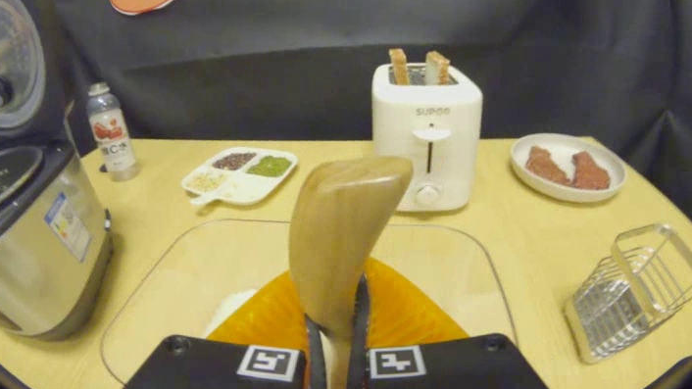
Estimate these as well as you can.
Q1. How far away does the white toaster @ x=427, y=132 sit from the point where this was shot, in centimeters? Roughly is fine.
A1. 34 centimeters from the camera.

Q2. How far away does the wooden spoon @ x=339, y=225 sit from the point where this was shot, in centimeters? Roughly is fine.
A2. 9 centimeters from the camera.

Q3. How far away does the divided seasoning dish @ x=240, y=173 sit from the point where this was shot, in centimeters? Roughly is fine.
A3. 51 centimeters from the camera.

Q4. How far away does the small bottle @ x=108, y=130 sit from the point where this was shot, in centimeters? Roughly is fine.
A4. 43 centimeters from the camera.

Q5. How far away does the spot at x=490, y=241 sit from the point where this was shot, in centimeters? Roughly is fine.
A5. 35 centimeters from the camera.

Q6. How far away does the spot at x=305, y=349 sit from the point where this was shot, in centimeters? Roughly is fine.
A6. 8 centimeters from the camera.

